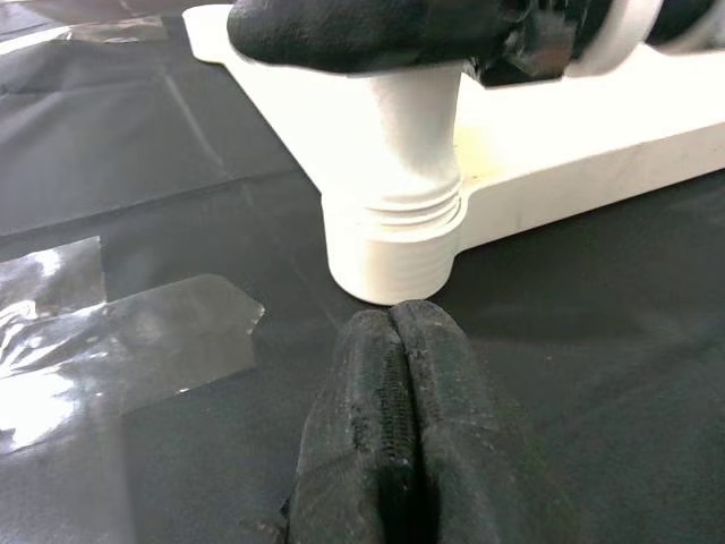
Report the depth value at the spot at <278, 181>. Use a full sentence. In camera coordinates, the spot at <278, 181> has a depth of 25.0 cm.
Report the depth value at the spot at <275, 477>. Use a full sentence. In camera coordinates, the spot at <275, 477> has a depth of 13.8 cm.
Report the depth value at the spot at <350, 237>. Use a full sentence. In camera coordinates, the spot at <350, 237> has a depth of 15.9 cm.
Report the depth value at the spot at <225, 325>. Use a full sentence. In camera coordinates, the spot at <225, 325> has a depth of 17.9 cm.
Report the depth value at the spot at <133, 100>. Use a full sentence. In camera coordinates, the spot at <133, 100> has a depth of 31.9 cm.
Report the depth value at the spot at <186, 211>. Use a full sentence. In camera coordinates, the spot at <186, 211> has a depth of 23.1 cm.
